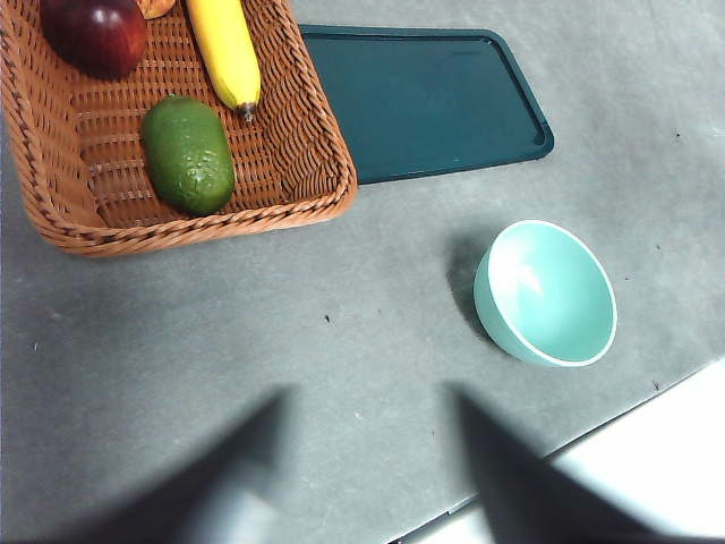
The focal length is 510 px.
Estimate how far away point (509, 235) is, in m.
0.42
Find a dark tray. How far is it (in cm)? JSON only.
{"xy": [425, 101], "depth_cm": 50.3}
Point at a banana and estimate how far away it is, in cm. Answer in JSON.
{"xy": [224, 48], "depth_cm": 37.5}
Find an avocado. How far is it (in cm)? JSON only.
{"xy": [189, 154], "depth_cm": 31.6}
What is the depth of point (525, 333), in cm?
44.0
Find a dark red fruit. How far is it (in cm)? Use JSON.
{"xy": [96, 32], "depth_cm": 32.7}
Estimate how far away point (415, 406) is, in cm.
37.9
